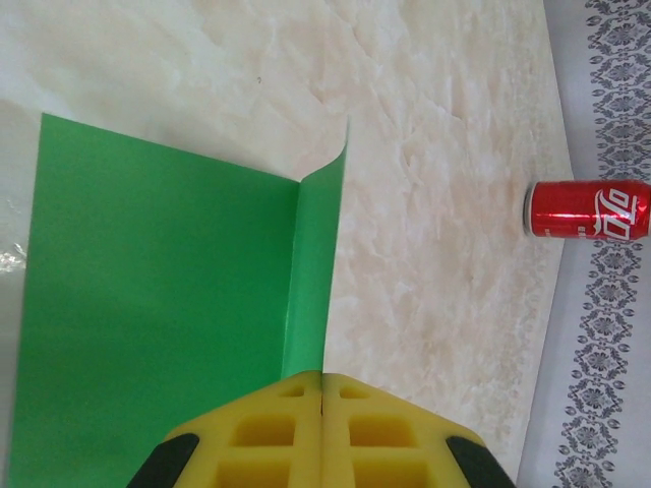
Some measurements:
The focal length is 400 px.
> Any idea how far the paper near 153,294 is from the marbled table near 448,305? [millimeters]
245 millimeters
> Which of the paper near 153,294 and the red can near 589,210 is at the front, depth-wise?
the paper
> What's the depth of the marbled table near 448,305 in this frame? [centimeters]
31.5 centimeters
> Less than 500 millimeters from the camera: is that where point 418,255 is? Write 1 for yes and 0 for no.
1
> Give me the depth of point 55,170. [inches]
4.1 inches
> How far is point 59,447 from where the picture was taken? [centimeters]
11.1 centimeters
